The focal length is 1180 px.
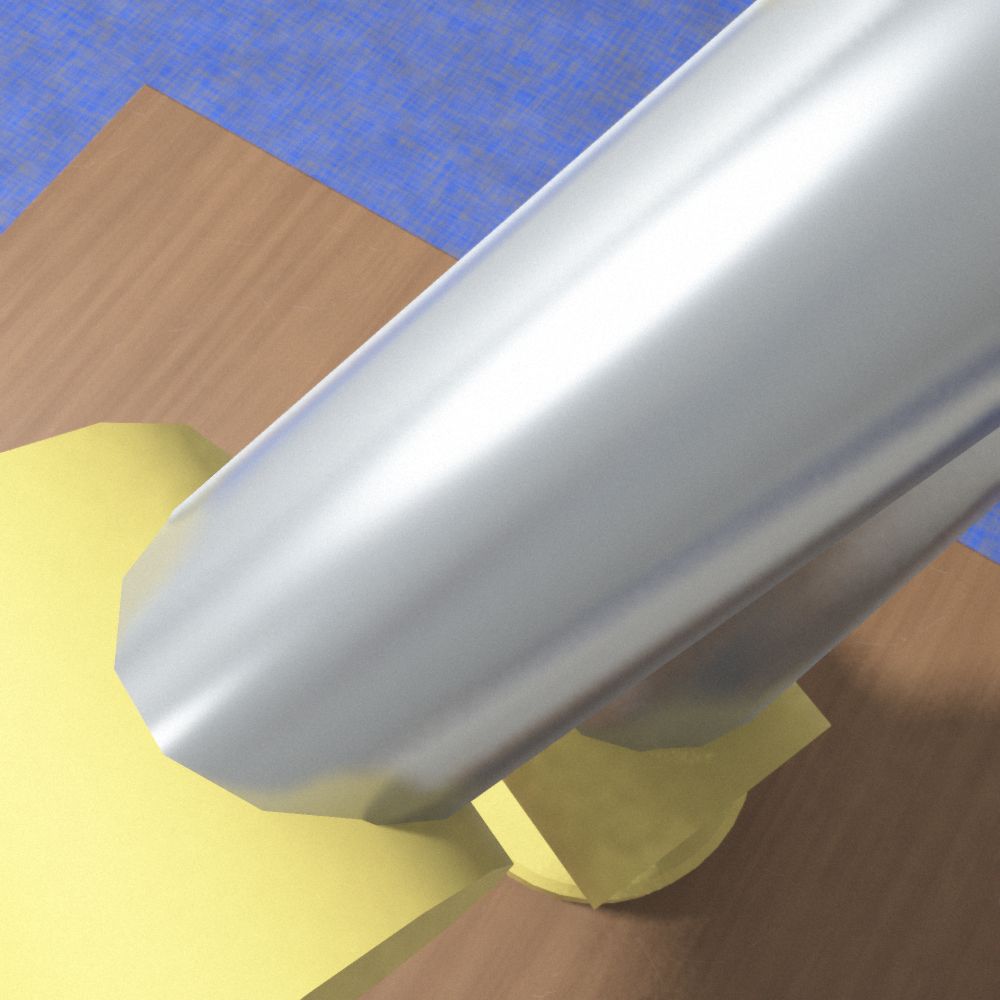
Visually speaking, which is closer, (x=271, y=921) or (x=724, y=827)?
(x=271, y=921)

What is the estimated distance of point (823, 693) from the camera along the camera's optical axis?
50.1cm

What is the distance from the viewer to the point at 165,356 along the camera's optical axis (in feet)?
1.845

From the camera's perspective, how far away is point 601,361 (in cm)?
15.8

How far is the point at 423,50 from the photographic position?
1405 mm

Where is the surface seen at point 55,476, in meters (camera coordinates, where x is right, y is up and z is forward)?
(-0.076, 0.004, 0.201)

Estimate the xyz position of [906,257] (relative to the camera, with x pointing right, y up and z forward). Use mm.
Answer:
(51, 30, 147)

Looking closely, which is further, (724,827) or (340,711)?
(724,827)

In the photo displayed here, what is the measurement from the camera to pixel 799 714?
1.156 feet

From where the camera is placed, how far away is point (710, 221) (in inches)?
6.04

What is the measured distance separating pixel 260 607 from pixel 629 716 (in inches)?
6.70

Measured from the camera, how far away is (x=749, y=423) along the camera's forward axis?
0.155 meters

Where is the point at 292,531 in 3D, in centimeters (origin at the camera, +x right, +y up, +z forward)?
(-3.1, -0.5, 17.4)

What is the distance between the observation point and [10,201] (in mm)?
1328

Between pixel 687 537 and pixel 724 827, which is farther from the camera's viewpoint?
pixel 724 827

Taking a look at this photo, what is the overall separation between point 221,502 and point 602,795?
0.189 metres

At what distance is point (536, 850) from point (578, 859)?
0.094 metres

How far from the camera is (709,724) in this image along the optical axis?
0.320 m

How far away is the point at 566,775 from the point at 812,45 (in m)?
0.240

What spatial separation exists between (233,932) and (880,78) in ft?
0.475

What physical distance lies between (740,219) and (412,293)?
1.423ft
